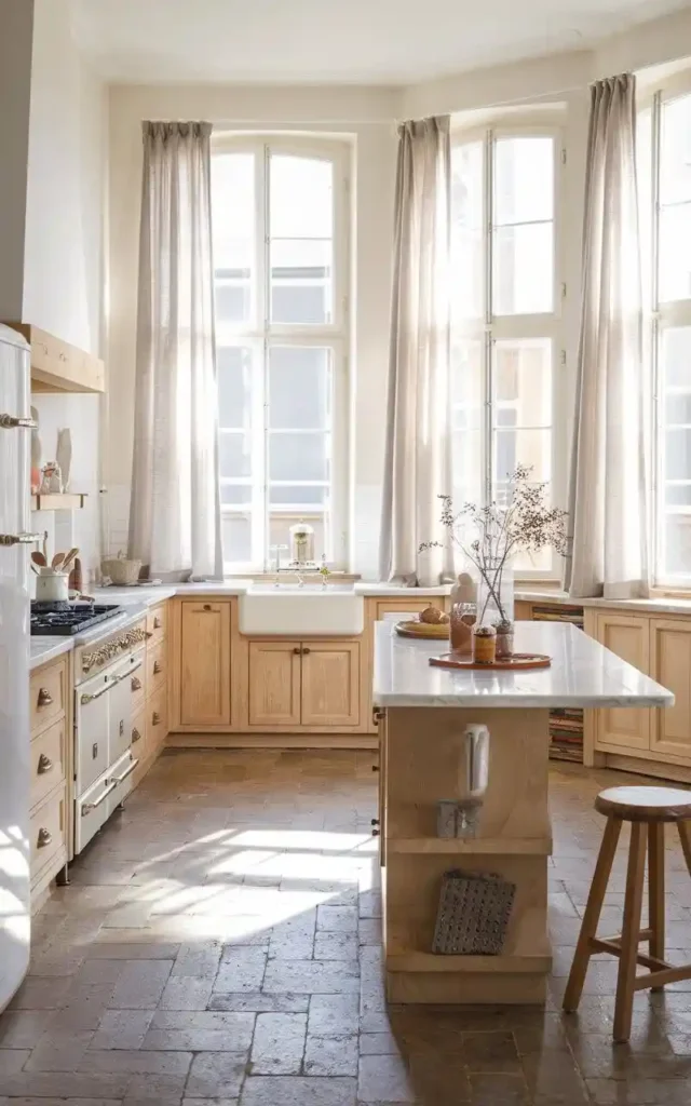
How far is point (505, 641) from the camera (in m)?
3.633
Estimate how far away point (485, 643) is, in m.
3.500
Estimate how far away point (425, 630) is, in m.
4.184
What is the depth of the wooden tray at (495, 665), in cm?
346.7
